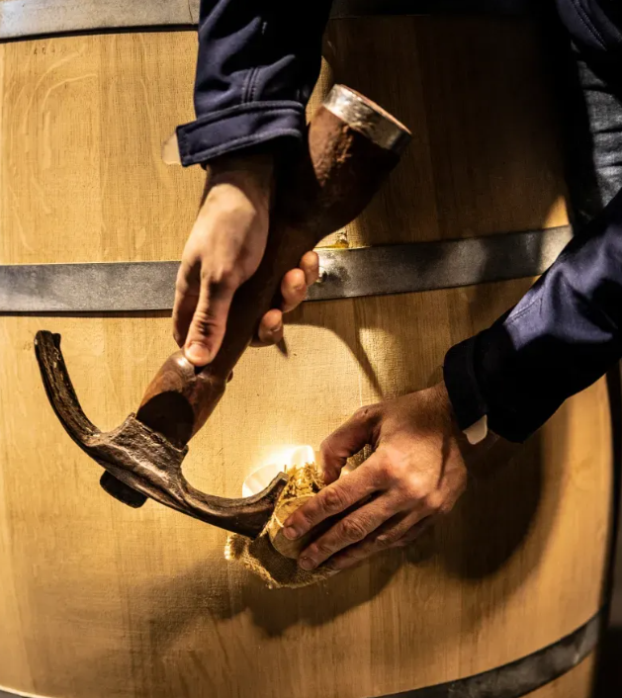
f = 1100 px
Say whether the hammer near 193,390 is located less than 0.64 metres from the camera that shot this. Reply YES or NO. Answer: NO
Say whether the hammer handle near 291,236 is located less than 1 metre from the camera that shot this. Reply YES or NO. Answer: YES
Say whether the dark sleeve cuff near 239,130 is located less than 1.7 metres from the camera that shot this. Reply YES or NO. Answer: YES
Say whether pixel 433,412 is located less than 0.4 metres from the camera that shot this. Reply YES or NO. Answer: NO
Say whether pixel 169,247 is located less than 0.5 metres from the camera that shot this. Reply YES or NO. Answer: NO
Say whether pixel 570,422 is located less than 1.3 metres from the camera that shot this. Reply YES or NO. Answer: YES
